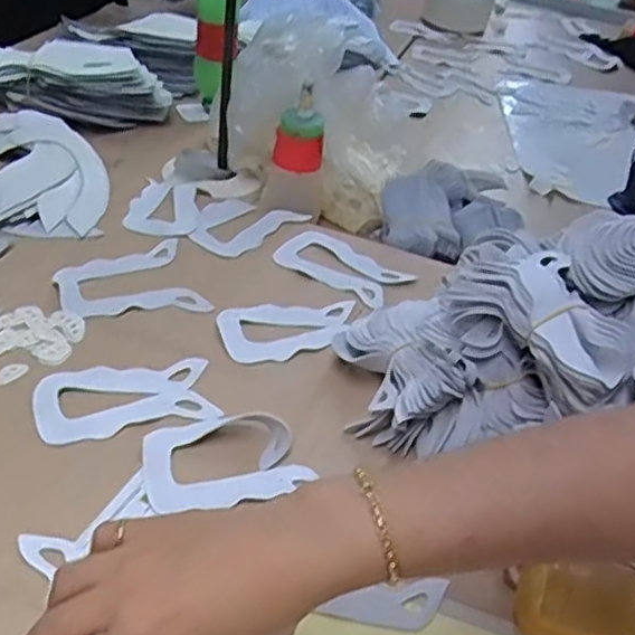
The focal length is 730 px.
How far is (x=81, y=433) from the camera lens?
0.492 meters

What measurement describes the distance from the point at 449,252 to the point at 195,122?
418mm

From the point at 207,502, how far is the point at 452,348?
19.8 centimetres

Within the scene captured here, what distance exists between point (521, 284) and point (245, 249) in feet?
0.999

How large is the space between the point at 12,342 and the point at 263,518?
1.057ft

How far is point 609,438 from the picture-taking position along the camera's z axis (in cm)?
31.9

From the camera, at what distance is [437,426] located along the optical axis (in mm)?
514

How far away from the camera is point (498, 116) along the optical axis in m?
1.144

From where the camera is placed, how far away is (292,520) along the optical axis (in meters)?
0.319

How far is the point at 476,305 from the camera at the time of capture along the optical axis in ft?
1.639

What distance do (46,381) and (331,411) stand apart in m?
0.212

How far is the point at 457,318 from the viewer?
51.0 cm

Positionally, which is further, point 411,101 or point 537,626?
point 411,101

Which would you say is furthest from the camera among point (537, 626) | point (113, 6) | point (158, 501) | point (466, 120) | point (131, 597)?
point (113, 6)

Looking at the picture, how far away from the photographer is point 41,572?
411 millimetres

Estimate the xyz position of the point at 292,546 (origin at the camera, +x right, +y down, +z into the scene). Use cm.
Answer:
(-1.1, 9.9, 31.3)

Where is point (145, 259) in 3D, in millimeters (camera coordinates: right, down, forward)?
(-157, -53, 661)

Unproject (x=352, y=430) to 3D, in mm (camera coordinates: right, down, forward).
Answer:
(25, 83, 529)

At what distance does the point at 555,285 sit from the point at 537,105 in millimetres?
804

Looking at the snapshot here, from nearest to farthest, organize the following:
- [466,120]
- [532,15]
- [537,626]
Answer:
[537,626] < [466,120] < [532,15]

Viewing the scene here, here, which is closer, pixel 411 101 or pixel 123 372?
pixel 123 372

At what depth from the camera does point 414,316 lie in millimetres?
570

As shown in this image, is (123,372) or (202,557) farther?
(123,372)
